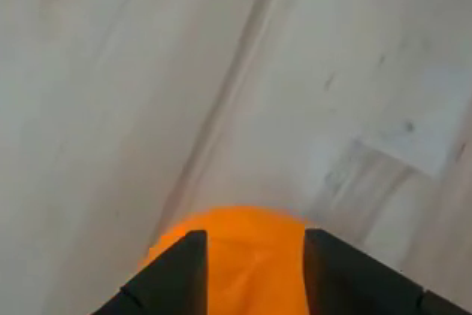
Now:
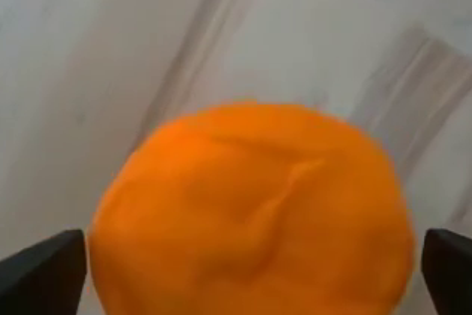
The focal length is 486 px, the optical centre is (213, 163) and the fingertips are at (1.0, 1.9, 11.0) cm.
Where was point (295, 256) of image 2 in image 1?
[260, 313]
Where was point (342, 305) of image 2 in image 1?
out of view
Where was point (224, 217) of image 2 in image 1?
[214, 287]
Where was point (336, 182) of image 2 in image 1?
[282, 265]
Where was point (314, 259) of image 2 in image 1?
[272, 314]
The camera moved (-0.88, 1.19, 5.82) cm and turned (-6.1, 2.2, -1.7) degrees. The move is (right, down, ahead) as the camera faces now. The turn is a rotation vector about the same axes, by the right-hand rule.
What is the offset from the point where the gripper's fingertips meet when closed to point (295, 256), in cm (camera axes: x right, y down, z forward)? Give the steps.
In image 1: (260, 313)
Lens distortion: small
With the camera's turn undone = (260, 313) rotated by (6.1, -2.2, 1.7) degrees = (237, 259)
Parallax in x = 237 - 295 = -58 px
Pixels from centre = 237 - 213 = 24 px
Depth = (focal length * move right - pixels from centre * move ahead) / parallax = (486 * (-0.88) - 24 * 5.82) / (-58) = (-427.68 - 139.68) / (-58) = -567.36 / (-58) = 9.8 cm
Right of the camera = (x - centre x) * depth / focal length = (295 - 213) * 9.8 / 486 = 1.7 cm
Down from the camera = (y - centre y) * depth / focal length = (256 - 163) * 9.8 / 486 = 1.9 cm
Offset = (right, down, depth) - fingertips = (1.7, 1.9, 9.8) - (1.0, 1.9, 11.0) = (0.7, 0.0, -1.2) cm
Would the fingertips close on that exact spot? yes
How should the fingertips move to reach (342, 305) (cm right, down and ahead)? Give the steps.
In image 1: out of view, so can't triangulate
Estimated depth ~ 9.8 cm
Right of the camera = (x - centre x) * depth / focal length = (342 - 213) * 9.8 / 486 = 2.6 cm
Down from the camera = (y - centre y) * depth / focal length = (305 - 163) * 9.8 / 486 = 2.9 cm
Offset = (right, down, depth) - fingertips = (2.6, 2.9, 9.8) - (1.0, 1.9, 11.0) = (1.6, 1.0, -1.2) cm
Would the fingertips close on that exact spot? yes
